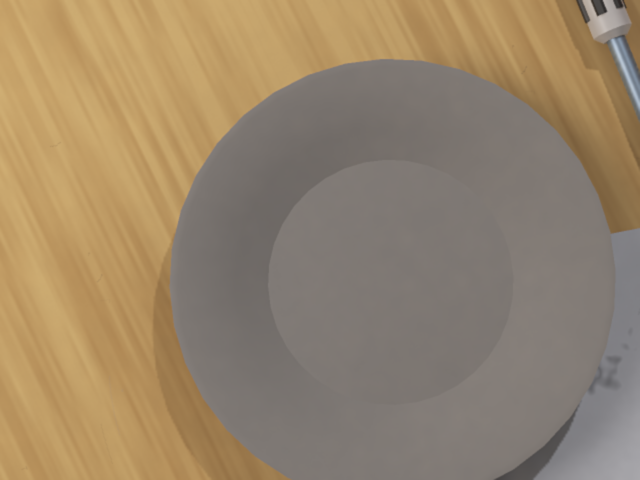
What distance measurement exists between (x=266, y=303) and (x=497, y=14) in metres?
0.150

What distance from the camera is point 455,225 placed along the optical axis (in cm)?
63.7

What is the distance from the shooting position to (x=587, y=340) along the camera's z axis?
618 mm

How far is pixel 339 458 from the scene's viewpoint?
0.618 m

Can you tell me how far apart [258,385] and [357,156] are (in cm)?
9.9

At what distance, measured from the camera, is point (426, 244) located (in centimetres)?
63.6

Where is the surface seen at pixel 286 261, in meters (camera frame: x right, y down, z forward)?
(-0.013, 0.009, 0.636)

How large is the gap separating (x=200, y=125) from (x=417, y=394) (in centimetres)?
13.8

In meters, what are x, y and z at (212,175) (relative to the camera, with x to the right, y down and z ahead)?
(-0.042, -0.025, 0.623)

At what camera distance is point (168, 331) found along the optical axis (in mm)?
638

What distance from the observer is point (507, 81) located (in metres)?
0.647

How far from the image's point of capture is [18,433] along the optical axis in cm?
63.5

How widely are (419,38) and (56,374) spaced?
198 millimetres

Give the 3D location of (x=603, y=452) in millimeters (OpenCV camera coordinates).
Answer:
(112, 84, 633)

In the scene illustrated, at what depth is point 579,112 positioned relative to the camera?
2.118ft

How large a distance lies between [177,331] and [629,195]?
18.8 centimetres

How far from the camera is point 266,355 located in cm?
62.9

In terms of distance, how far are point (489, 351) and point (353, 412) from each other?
0.193 ft
